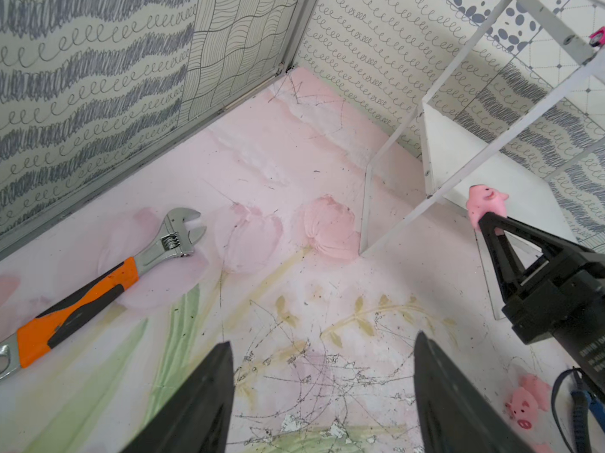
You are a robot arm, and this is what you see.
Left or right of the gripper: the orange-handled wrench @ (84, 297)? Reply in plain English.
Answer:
From what I can see, left.
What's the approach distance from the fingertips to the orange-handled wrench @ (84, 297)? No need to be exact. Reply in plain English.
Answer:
It's 0.13m.
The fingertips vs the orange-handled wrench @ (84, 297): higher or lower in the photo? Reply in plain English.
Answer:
In the photo, the fingertips appear lower than the orange-handled wrench @ (84, 297).
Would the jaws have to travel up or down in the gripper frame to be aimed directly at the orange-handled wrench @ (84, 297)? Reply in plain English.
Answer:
The gripper should go down.
